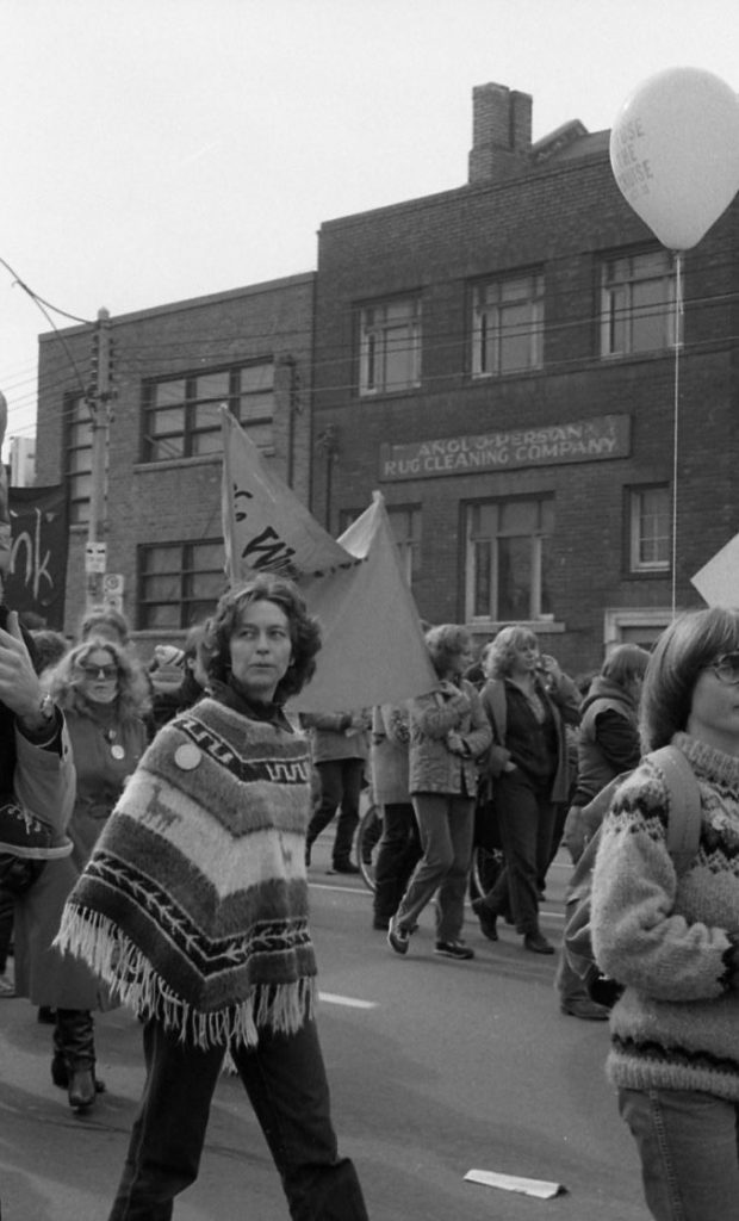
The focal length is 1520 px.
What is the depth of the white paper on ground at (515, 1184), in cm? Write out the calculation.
Edges: (464, 1177), (566, 1193)
Real size ≈ 33.1 cm
Size in the image = √((566 - 464)² + (1193 - 1177)²) = 103 px
Distance = focal length × real size / size in the image = 1520 × 33.1 / 103 = 488.5 cm
